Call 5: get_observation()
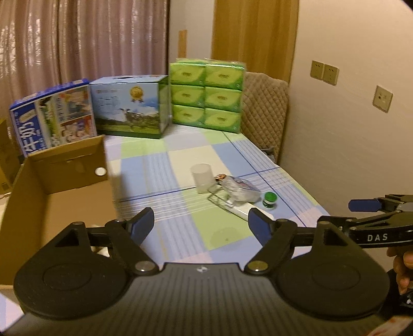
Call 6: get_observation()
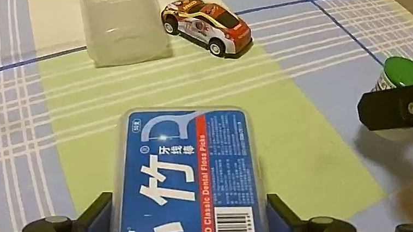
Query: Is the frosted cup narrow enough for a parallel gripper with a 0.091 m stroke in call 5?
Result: Yes
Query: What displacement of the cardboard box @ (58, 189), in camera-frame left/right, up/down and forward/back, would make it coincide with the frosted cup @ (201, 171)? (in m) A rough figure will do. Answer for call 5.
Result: 0.37 m right, 0.05 m up, 0.08 m forward
